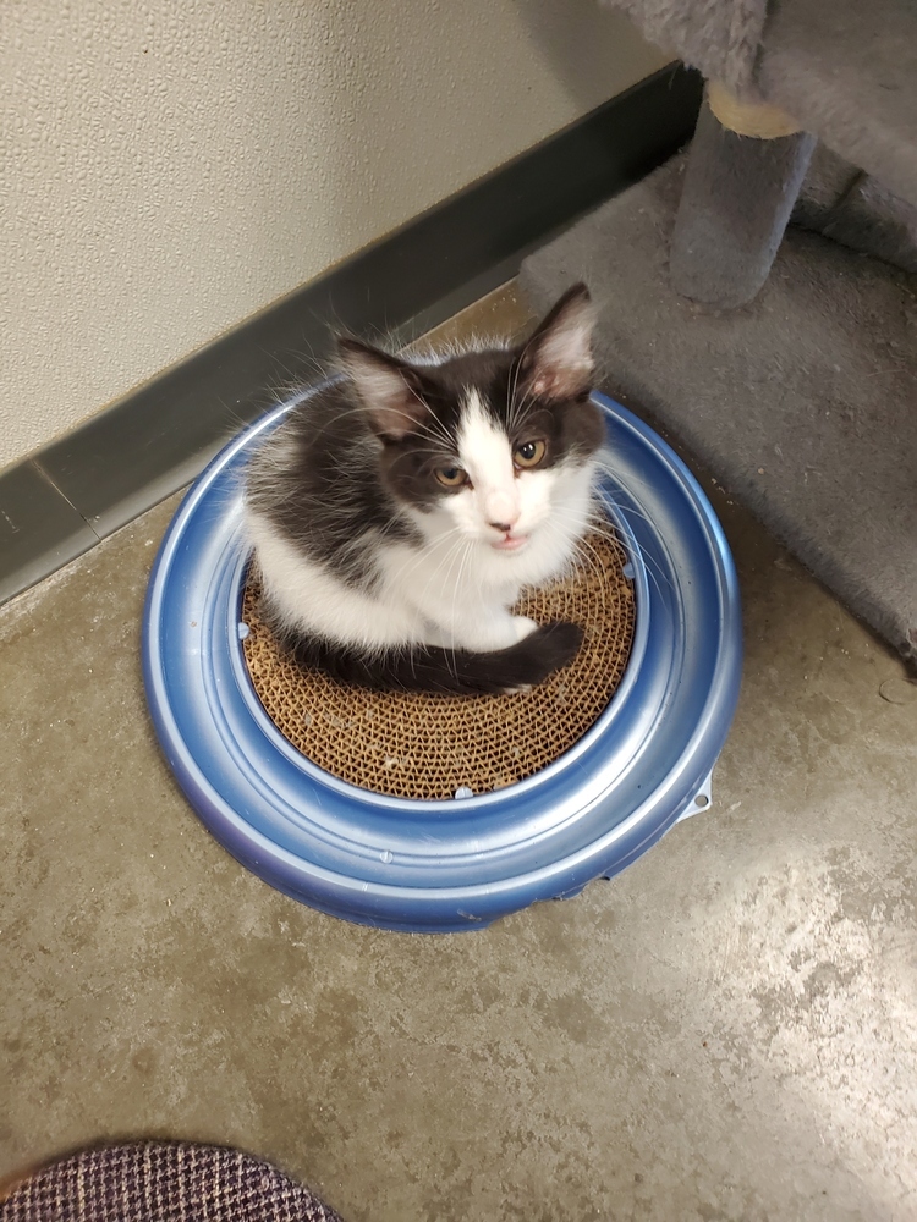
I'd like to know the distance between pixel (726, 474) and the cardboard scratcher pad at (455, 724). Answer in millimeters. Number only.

301

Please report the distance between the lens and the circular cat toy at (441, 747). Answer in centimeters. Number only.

63.0

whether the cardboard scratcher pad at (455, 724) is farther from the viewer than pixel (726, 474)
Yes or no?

no

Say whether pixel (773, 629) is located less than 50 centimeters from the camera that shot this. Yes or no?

no

